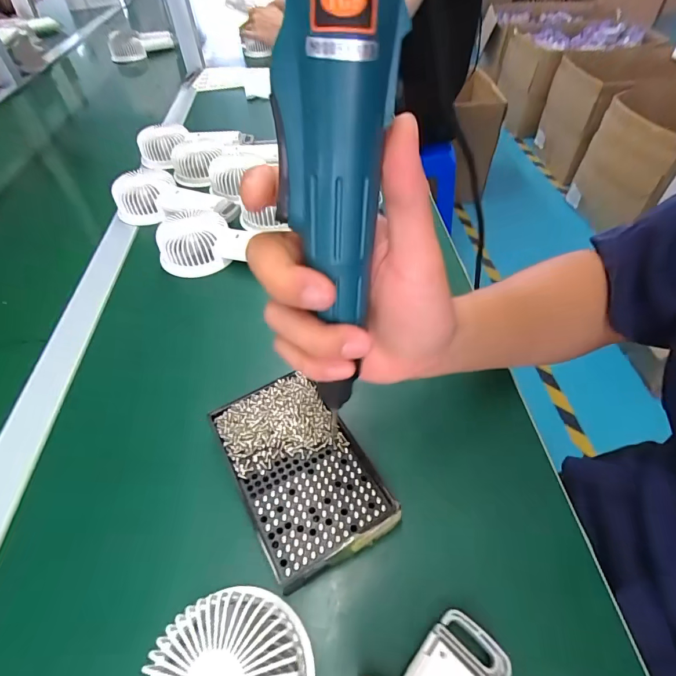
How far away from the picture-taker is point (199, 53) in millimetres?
887

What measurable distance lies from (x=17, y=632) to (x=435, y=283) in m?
0.35

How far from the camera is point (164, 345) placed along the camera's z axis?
1.278 feet

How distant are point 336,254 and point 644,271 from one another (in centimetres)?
24.8

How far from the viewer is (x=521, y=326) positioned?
291 mm

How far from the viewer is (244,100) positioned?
79.9 cm

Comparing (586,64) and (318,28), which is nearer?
(318,28)

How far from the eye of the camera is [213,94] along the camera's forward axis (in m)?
0.82

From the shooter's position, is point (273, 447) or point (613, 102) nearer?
point (273, 447)

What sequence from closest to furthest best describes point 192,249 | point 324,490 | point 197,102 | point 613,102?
point 324,490 → point 192,249 → point 197,102 → point 613,102

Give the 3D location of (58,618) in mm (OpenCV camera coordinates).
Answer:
(-194, 196, 270)

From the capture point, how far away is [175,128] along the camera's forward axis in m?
0.59

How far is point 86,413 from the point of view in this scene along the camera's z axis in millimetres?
345

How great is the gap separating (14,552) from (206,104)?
863 mm

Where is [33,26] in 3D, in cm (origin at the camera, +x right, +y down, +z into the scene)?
(-87.3, -89.1, 111.0)

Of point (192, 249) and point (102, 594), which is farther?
point (192, 249)

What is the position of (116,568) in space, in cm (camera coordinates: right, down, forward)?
(-17.0, 17.7, 29.8)

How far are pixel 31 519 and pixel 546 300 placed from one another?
1.414ft

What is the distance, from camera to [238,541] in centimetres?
32.8

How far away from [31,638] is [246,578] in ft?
0.46

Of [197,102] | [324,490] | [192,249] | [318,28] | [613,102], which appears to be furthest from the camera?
[613,102]

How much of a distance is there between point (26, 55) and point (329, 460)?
3.986 ft

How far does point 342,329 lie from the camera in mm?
184
